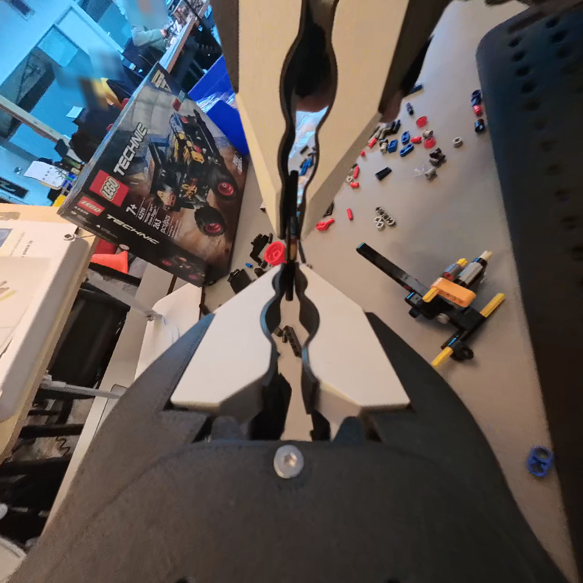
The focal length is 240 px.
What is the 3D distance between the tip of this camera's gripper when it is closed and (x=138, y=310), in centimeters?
38.5

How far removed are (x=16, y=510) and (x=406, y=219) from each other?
2.420 metres

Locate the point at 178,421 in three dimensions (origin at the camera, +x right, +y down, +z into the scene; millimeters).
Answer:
(-27, 32, 60)

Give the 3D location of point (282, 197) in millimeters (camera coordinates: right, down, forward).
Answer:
(-4, -45, 117)

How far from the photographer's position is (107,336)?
122.8 cm

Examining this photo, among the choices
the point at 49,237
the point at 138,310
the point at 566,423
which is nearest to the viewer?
the point at 566,423

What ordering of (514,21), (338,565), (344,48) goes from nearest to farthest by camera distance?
1. (338,565)
2. (344,48)
3. (514,21)

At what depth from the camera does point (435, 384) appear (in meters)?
0.068

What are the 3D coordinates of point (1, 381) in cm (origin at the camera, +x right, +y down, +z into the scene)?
(-25.7, 8.0, 21.7)

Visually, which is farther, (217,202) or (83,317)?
(83,317)

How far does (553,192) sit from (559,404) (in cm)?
13.3

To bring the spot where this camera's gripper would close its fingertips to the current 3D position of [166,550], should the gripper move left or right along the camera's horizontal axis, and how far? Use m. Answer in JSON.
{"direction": "left", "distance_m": 0.020}

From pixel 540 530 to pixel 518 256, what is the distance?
157 millimetres

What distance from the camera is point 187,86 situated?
8.030 ft

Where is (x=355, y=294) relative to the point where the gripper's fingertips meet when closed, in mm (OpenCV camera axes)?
(63, 19, 91)

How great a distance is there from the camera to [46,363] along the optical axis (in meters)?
0.256

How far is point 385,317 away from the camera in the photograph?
21.7 centimetres

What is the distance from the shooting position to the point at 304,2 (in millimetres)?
90

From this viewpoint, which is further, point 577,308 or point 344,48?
point 577,308

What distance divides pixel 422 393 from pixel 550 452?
13.7cm

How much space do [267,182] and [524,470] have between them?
21.1 cm

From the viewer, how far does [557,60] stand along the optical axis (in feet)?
0.633

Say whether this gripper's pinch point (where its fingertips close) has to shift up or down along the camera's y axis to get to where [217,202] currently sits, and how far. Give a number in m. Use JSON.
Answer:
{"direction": "up", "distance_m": 0.127}

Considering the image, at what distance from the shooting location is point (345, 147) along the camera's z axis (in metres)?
0.105

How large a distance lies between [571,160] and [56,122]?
7.656 m

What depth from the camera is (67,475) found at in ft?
1.488

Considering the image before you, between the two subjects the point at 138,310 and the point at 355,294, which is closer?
the point at 355,294
